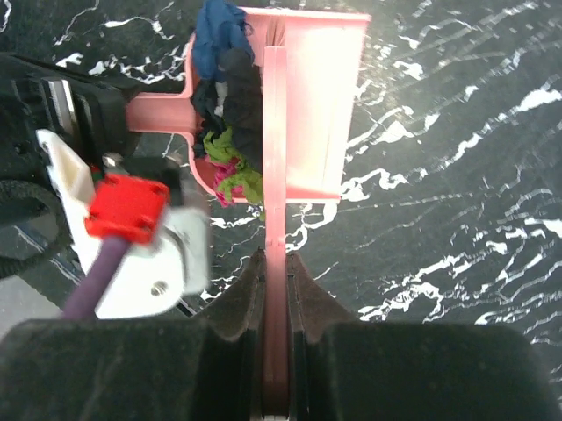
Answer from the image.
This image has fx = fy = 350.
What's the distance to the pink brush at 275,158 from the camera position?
Estimated at 12.2 cm.
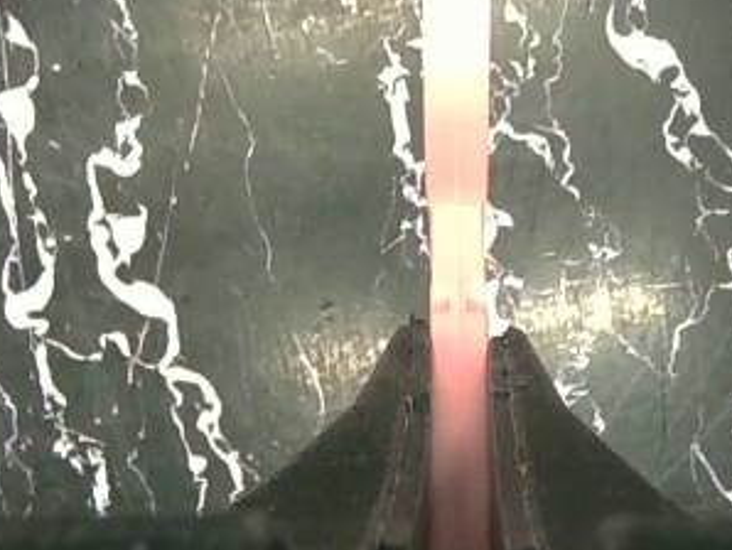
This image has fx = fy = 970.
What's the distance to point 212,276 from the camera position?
Estimated at 39.1 cm.
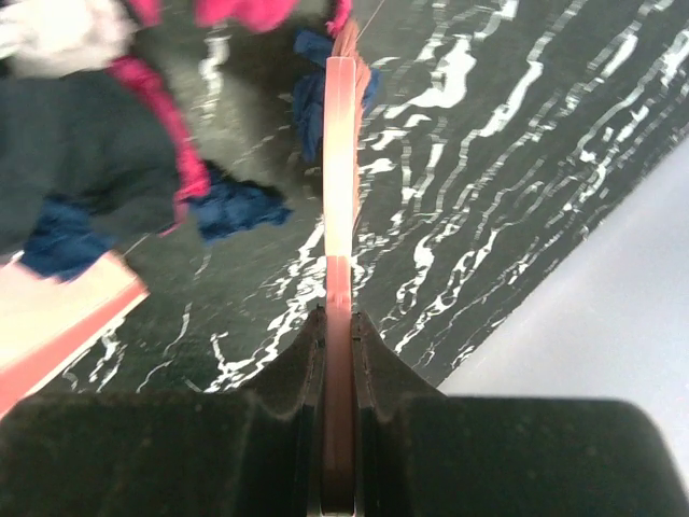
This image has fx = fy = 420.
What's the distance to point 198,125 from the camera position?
Estimated at 20.5 cm.
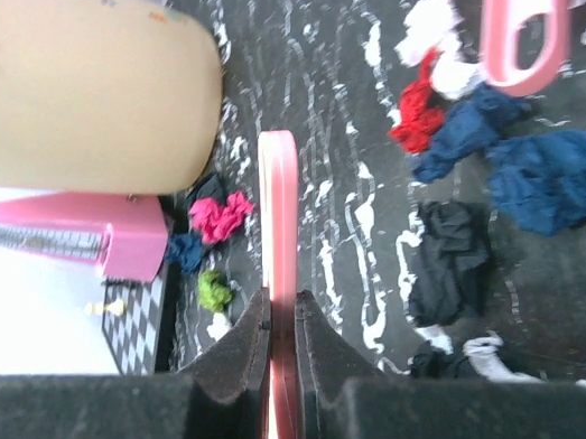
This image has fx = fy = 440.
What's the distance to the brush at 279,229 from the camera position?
Estimated at 11.7 cm.
